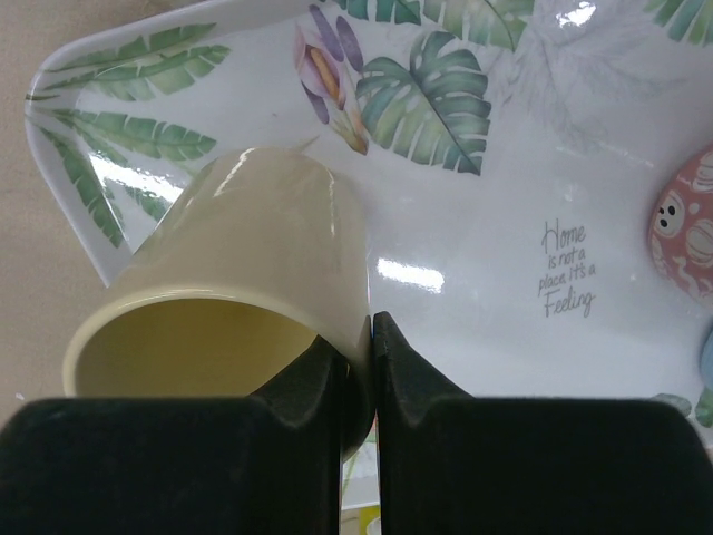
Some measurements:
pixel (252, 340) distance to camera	17cm
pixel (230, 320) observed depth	17cm
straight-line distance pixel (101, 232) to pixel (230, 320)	10cm
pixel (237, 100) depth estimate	19cm
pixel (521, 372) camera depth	27cm
